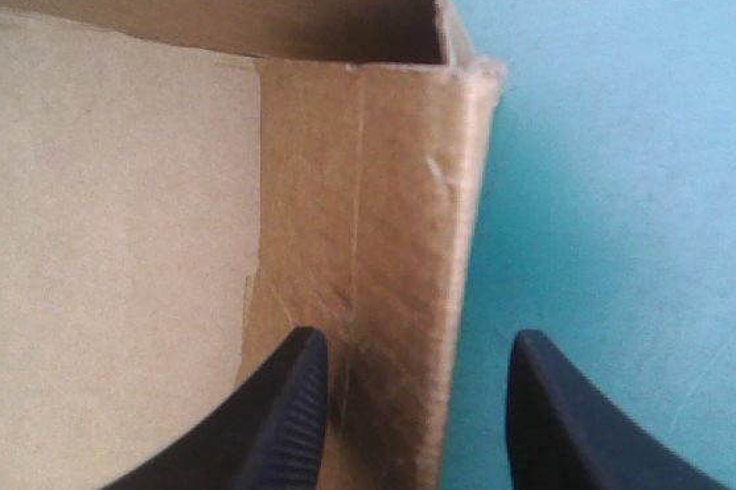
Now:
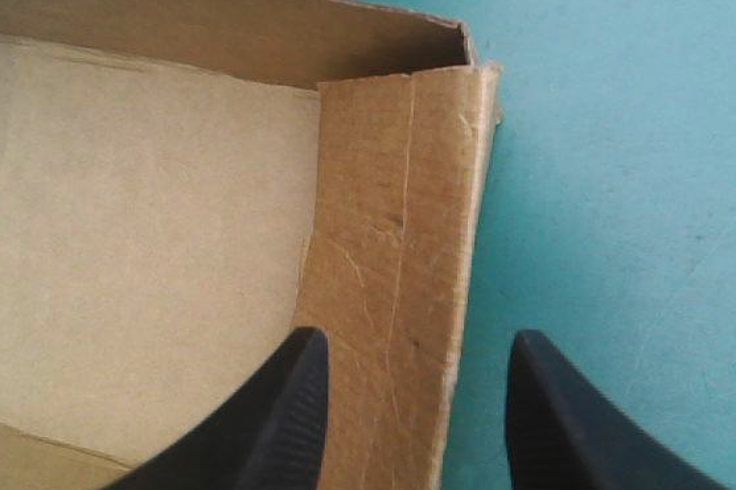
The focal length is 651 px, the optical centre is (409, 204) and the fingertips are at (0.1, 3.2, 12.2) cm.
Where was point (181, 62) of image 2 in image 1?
[56, 15]
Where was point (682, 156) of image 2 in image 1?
out of view
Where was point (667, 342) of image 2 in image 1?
[714, 402]
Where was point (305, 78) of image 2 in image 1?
[227, 42]
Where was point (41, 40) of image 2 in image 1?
out of view
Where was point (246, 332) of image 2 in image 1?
[166, 377]
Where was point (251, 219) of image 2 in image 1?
[165, 232]
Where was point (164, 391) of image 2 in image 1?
[68, 446]
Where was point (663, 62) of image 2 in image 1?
[731, 18]
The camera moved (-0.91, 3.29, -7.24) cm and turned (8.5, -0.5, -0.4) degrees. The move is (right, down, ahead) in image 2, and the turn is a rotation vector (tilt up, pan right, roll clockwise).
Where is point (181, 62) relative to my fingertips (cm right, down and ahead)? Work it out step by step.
Match in image 1: (56, 15)
Lens distortion: small
Corrected for the turn = (56, 15) rotated by (-8.5, 0.5, 0.4) degrees = (75, 114)
Shift in x = 75 − 181 = -106 px
Pixels from centre = 75 − 409 = -334 px
Depth = (focal length × move right − pixels from centre × move ahead) / shift = (651 × (-0.91) − (-334) × (-7.24)) / (-106) = (-592.41 − 2418.16) / (-106) = -3010.57 / (-106) = 28.4 cm
Right of the camera = (x − centre x) × depth / focal length = (181 − 409) × 28.4 / 651 = -9.9 cm
Down from the camera = (y − centre y) × depth / focal length = (62 − 204) × 28.4 / 651 = -6.2 cm
From the fingertips = (right, down, depth) − fingertips = (-9.9, -6.2, 28.4) − (0.1, 3.2, 12.2) = (-10.0, -9.4, 16.2) cm
Between the fingers? no
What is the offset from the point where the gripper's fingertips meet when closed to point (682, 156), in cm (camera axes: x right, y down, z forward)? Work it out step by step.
Match in image 1: out of view, so can't triangulate
Depth ≈ 25.6 cm
Right of the camera = (x − centre x) × depth / focal length = (682 − 409) × 25.6 / 651 = 10.7 cm
Down from the camera = (y − centre y) × depth / focal length = (156 − 204) × 25.6 / 651 = -1.9 cm
From the fingertips = (right, down, depth) − fingertips = (10.7, -1.9, 25.6) − (0.1, 3.2, 12.2) = (10.6, -5.1, 13.4) cm
Between the fingers? no
